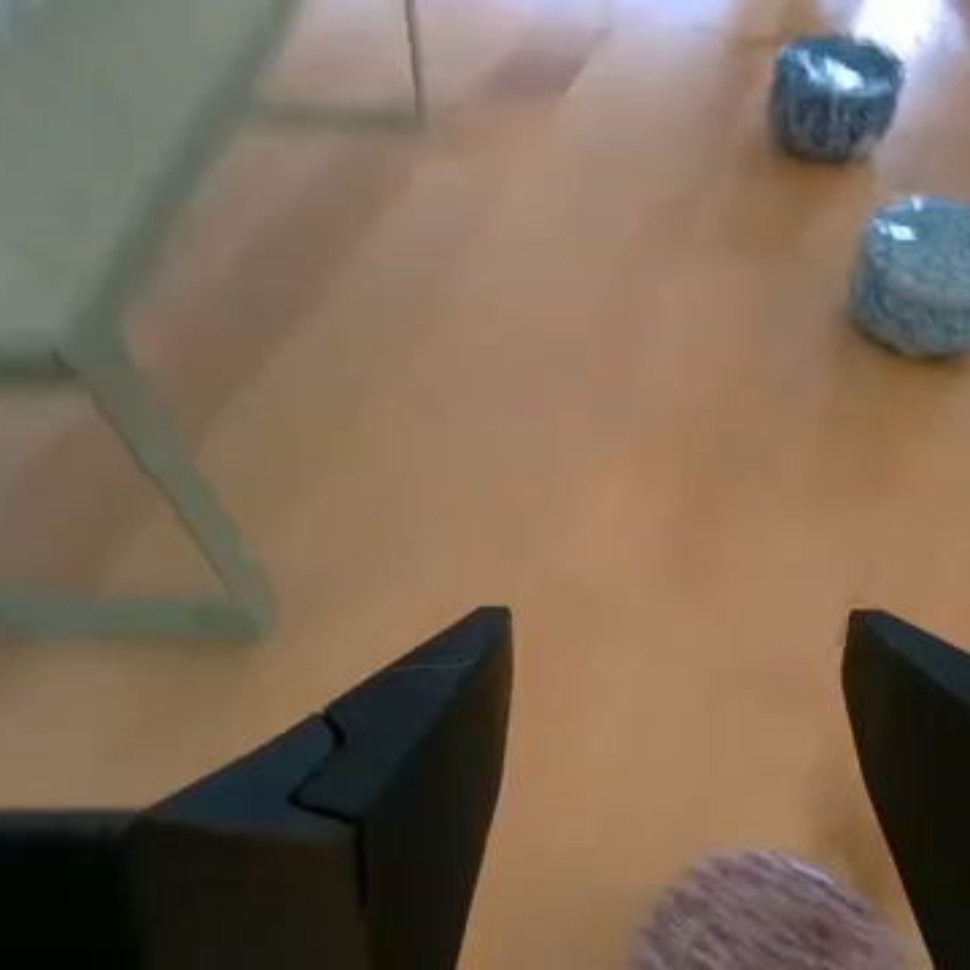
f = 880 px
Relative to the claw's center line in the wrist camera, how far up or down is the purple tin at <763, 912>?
down by 0.113 metres
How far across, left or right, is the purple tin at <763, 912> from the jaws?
right by 0.031 metres
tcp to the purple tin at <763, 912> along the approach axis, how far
0.068 metres
